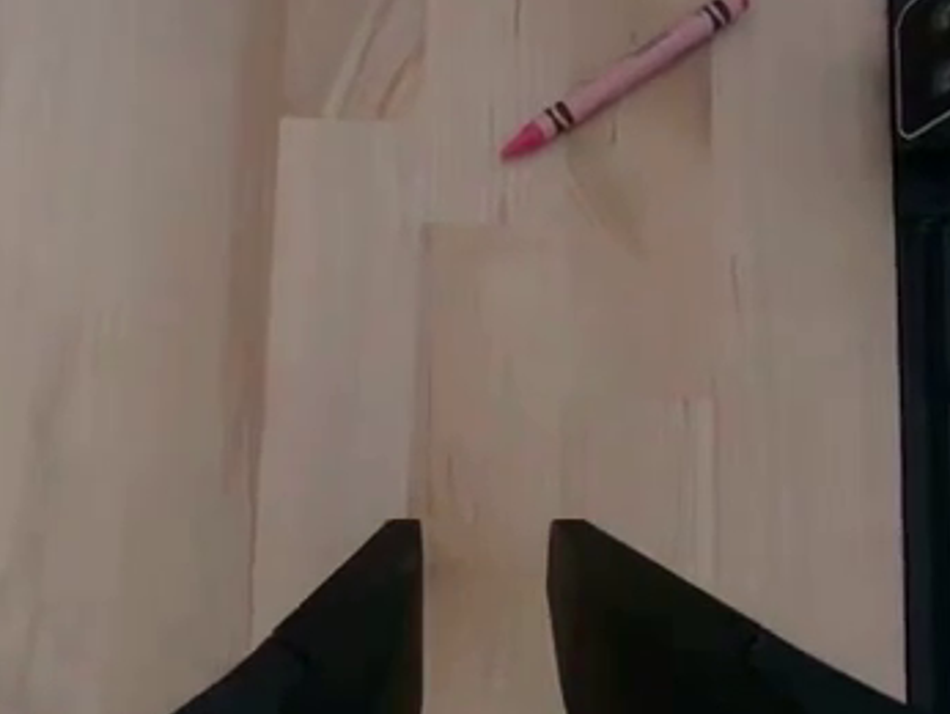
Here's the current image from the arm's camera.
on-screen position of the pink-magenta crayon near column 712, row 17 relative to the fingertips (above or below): above
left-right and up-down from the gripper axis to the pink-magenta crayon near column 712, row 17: right by 0.084 m, then up by 0.076 m
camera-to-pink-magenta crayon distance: 0.283 m
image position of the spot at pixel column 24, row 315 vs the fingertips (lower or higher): higher
